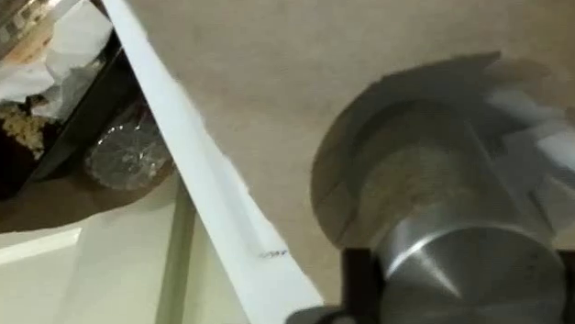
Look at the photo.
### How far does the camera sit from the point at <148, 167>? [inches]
19.5 in

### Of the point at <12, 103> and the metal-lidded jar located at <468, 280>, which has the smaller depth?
The metal-lidded jar located at <468, 280>

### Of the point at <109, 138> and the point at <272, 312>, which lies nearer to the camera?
The point at <272, 312>

